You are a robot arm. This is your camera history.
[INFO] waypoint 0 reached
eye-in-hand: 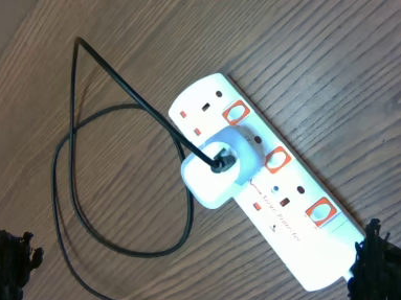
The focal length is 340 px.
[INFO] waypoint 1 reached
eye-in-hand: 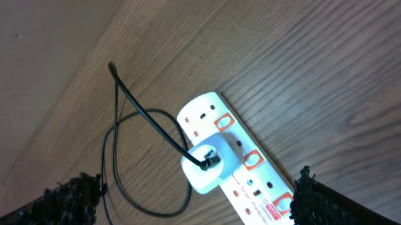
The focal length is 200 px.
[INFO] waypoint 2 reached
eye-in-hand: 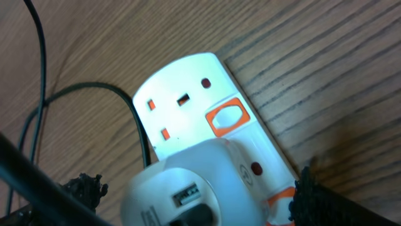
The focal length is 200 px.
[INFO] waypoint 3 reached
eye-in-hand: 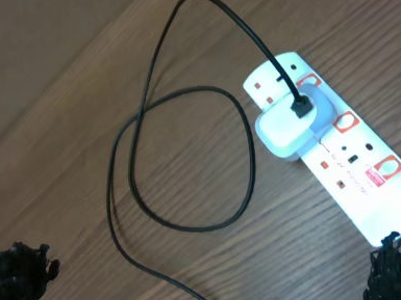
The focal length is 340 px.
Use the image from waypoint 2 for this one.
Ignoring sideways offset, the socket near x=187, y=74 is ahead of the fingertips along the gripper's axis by 0.053 meters.
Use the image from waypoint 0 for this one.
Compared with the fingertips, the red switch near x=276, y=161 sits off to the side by 0.069 meters to the right.
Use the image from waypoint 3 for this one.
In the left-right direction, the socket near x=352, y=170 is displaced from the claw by 0.124 meters to the right.
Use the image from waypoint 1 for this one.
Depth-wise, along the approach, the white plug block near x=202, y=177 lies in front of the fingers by 0.100 meters.
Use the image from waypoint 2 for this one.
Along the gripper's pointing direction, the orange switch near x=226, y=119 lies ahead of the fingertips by 0.031 meters.
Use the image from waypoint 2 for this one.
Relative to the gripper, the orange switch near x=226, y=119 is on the right.
